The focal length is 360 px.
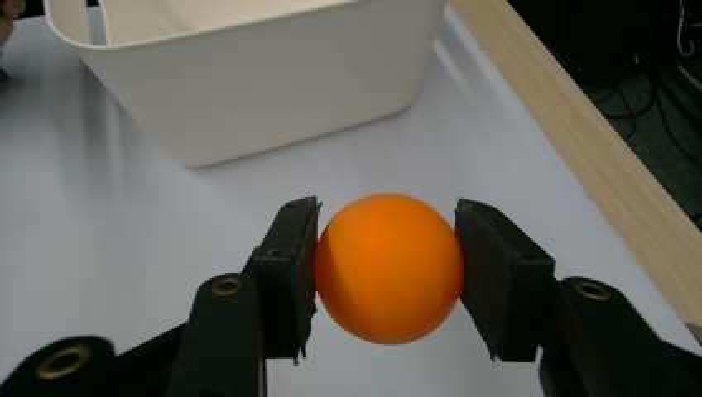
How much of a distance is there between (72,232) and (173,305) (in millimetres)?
112

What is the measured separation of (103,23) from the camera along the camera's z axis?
397mm

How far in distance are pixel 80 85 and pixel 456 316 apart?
420 mm

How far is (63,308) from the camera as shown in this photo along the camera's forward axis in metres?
0.272

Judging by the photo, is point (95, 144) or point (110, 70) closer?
point (110, 70)

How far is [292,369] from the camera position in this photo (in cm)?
25.9

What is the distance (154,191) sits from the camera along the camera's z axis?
0.315 meters

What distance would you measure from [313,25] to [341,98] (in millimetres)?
81

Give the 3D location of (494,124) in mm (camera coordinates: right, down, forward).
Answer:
(145, -75, 359)

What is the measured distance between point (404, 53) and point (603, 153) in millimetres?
259

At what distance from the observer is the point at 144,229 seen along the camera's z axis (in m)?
0.301

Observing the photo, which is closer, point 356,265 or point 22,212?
point 356,265

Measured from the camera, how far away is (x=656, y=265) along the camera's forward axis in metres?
0.330

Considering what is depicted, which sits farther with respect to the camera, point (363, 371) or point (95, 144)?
point (95, 144)

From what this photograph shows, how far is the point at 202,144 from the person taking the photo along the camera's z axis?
28.7 centimetres

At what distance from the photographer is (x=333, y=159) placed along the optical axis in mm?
335

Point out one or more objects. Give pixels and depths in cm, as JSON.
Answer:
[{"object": "wooden strip", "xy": [580, 149], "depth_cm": 38.0}, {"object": "ball", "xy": [386, 267], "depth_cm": 8.5}]

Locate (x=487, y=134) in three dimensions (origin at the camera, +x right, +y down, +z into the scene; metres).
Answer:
(0.136, -0.064, 0.354)
